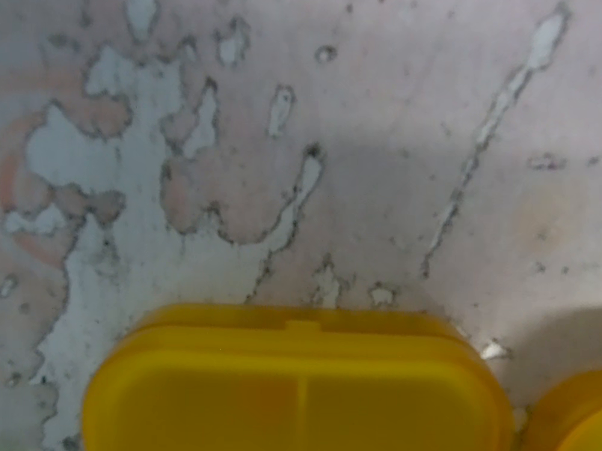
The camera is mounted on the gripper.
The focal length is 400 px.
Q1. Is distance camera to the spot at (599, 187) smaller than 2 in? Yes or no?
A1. No.

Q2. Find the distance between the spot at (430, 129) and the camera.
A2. 2.7 in.

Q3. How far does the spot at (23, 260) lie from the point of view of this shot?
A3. 2.9 in.

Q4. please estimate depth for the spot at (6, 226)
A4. 2.8 in.

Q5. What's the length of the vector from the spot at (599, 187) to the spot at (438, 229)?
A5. 1.1 in.

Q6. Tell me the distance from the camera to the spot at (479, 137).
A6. 2.7 in.

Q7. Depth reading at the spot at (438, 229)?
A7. 2.8 in.

